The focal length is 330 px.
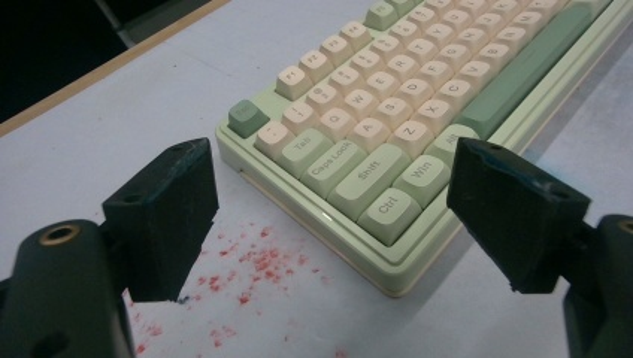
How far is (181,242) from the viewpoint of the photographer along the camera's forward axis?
0.083m

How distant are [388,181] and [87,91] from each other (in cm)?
35.7

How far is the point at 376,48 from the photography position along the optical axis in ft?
0.659

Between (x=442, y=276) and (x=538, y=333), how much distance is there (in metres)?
0.038

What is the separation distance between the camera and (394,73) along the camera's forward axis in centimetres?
18.9

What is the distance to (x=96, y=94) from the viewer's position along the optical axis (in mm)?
336

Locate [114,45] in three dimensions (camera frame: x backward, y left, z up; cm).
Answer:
(-141.7, 89.4, 59.2)

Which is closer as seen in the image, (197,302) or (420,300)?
(420,300)

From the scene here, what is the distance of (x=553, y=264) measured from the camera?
7.4 cm

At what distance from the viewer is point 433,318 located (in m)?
0.131

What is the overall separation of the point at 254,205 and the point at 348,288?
0.076 metres

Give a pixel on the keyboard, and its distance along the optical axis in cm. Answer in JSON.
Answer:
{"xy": [388, 217], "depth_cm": 13.2}

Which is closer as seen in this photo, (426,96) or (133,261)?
(133,261)

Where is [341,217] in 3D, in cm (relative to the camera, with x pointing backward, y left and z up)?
(-14.4, -1.1, -1.7)

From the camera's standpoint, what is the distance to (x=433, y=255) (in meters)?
0.139

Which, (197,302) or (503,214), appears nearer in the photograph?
(503,214)

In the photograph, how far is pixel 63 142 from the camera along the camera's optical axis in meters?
0.291

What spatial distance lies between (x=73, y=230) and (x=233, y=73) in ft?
0.824
